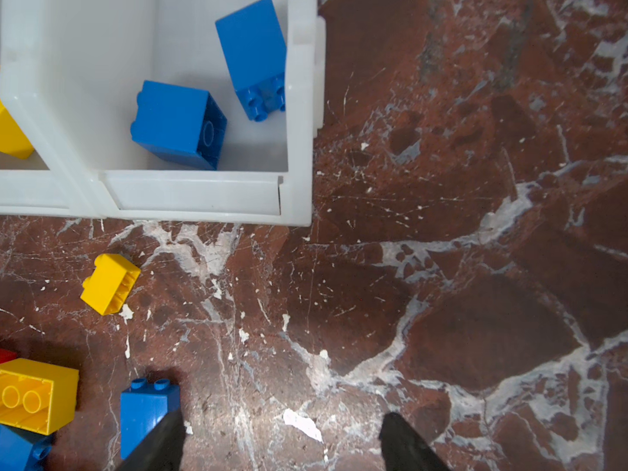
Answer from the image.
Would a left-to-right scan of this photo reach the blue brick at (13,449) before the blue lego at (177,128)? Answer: yes
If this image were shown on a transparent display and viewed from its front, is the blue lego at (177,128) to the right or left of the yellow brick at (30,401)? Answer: right
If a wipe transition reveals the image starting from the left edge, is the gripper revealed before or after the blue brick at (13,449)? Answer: after
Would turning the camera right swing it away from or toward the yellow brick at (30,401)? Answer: away from
